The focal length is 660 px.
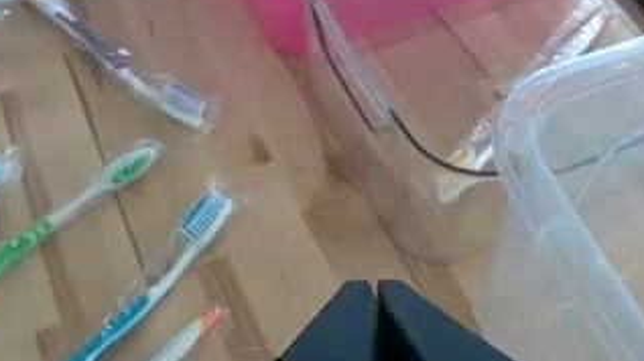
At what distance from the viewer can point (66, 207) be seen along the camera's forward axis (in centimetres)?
35.0

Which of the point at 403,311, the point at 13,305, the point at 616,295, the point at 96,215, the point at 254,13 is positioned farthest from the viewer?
the point at 254,13

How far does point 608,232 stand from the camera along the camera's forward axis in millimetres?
353

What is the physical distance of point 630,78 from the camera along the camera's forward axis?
22.2 centimetres

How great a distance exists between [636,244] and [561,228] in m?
0.187

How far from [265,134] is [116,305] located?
4.93 inches

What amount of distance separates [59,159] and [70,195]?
0.026 m

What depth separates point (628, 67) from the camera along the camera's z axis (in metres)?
0.216

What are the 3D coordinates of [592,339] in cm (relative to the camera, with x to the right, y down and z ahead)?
(8.5, 5.1, 20.7)

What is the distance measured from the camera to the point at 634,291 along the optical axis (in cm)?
33.6

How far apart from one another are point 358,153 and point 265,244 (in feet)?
0.252

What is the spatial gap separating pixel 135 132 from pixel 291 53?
10.7cm

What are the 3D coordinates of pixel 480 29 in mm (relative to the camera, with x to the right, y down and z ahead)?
(102, -97, 428)

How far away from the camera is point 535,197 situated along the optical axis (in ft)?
0.649

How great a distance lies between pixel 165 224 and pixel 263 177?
58mm

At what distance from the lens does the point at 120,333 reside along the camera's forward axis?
0.313 m

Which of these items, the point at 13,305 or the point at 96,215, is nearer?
the point at 13,305

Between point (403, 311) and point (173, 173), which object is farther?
point (173, 173)

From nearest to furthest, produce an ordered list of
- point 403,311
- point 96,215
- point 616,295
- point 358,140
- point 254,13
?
point 403,311, point 616,295, point 96,215, point 358,140, point 254,13

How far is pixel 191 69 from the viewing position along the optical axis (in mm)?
405

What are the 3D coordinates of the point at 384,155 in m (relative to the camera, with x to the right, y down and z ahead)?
(0.035, -0.014, 0.371)

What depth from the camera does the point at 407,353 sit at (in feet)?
0.274

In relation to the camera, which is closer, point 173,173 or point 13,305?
point 13,305
